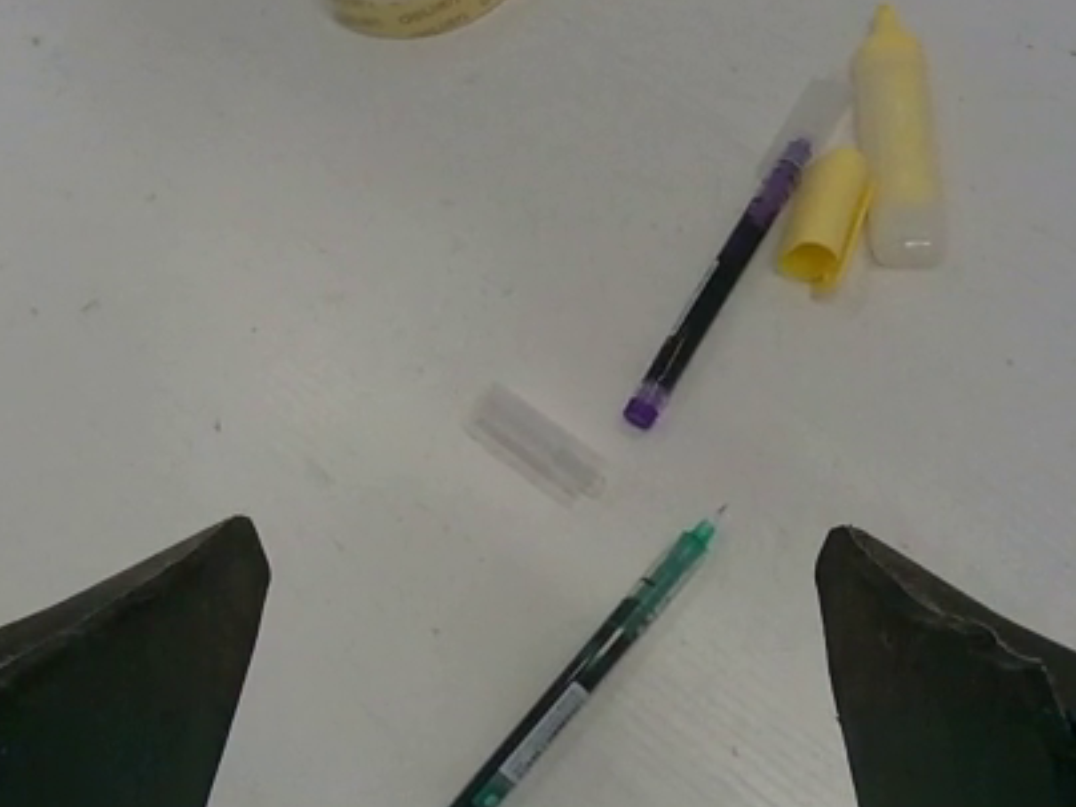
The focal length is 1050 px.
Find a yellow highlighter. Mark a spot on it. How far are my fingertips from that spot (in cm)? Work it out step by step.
Where the fingertips would meet: pixel (537, 553), depth ≈ 14.9 cm
Yellow highlighter: pixel (890, 75), depth ≈ 34.2 cm
Forward = object depth - fingertip depth = 34.2 - 14.9 = 19.3 cm
Right of the fingertips ≈ 10.8 cm
Down from the fingertips ≈ -13.5 cm
Distance = √(forward² + right² + down²) = √(19.3² + 10.8² + (-13.5)²) = 25.9 cm
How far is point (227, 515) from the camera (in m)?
0.309
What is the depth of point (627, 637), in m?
0.281
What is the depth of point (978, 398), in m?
0.308
